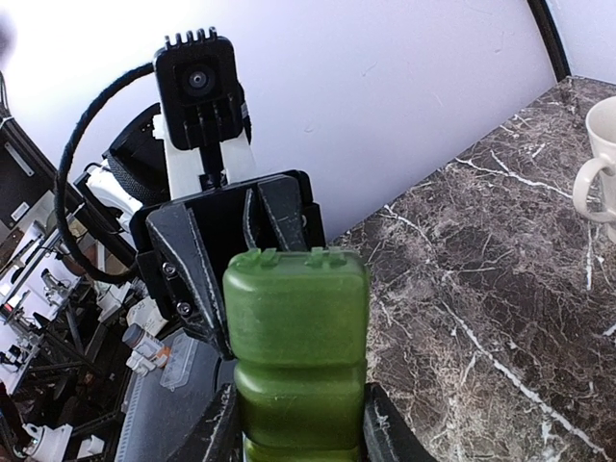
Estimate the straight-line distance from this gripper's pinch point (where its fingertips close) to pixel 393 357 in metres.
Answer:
0.296

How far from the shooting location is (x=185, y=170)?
0.554ft

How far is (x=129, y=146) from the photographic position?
205 mm

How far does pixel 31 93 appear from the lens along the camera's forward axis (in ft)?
1.499

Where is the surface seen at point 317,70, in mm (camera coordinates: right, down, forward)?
(31, -275, 518)

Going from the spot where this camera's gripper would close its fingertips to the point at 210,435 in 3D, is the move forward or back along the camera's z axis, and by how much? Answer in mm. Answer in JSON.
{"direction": "back", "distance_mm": 29}

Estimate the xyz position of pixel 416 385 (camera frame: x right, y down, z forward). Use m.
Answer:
(0.124, 0.162, 0.307)

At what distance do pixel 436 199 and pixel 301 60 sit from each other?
32.4cm

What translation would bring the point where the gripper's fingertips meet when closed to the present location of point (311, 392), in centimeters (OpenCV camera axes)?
(0.3, -1.0, -1.4)

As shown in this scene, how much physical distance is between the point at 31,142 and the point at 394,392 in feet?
2.469

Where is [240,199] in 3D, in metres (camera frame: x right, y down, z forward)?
(-0.028, -0.016, 0.158)

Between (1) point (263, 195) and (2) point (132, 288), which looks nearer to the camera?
(1) point (263, 195)

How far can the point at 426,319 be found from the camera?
362mm

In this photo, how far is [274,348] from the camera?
0.262ft

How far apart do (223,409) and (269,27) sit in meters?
0.556

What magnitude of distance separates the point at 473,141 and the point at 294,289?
0.656 meters

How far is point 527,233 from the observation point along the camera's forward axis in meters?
0.342

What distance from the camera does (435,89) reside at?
1.784ft

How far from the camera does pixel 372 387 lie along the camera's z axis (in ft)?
0.285

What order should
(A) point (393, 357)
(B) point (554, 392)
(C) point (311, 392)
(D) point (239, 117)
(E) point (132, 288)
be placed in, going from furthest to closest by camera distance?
(E) point (132, 288) → (A) point (393, 357) → (B) point (554, 392) → (D) point (239, 117) → (C) point (311, 392)

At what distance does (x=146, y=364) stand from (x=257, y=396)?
70.2 cm

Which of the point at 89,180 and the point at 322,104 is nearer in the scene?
the point at 89,180

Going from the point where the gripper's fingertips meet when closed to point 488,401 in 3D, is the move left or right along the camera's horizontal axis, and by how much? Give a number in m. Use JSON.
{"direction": "right", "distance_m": 0.176}

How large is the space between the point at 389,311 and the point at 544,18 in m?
0.672

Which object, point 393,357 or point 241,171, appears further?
point 393,357

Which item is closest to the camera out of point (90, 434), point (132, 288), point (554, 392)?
point (554, 392)

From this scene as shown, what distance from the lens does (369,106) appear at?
55.1cm
